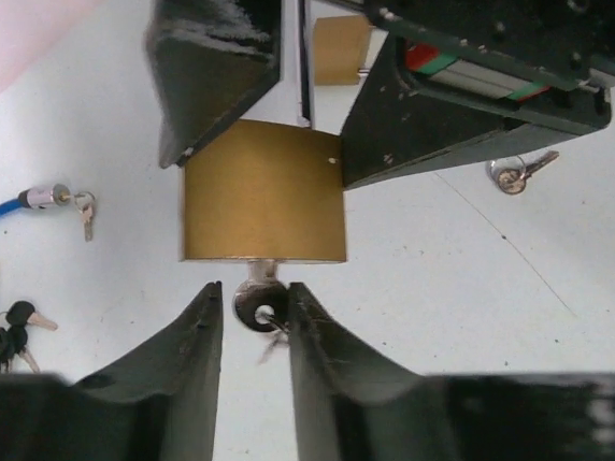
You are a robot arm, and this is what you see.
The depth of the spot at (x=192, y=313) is 4 in.
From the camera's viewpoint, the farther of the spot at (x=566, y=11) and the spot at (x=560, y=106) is the spot at (x=560, y=106).
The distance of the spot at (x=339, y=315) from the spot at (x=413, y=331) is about 2 in.
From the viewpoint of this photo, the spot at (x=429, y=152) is 5 in away.
